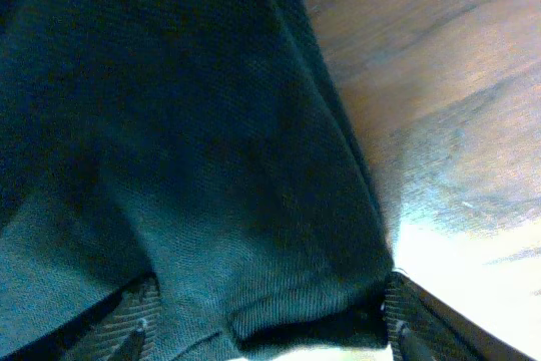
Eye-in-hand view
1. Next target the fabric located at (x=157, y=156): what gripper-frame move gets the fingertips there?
left: 26 mm; up: 45 mm; back: 2 mm
